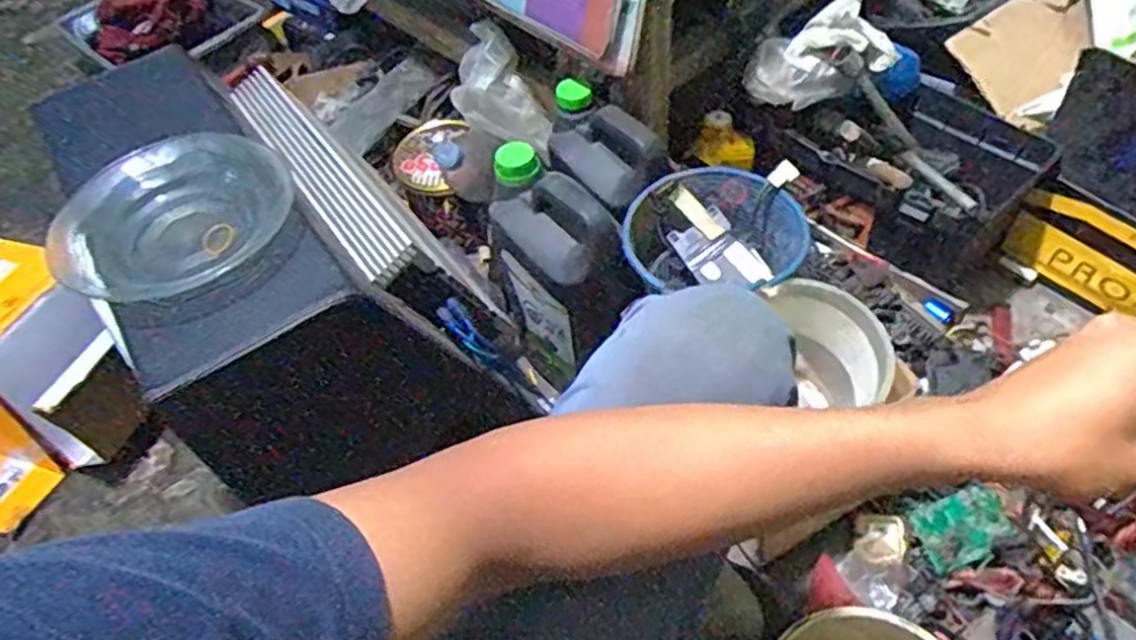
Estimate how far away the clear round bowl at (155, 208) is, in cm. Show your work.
Edge pixels: (53, 275), (283, 161)
Real span ≈ 25.6 cm
Span in pixels = sqrt((283 - 53)^2 + (275 - 161)^2) = 257 px
Focal length ≈ 740 px
Depth = focal length * real span / span in pixels = 740 * 25.6 / 257 = 73.7 cm
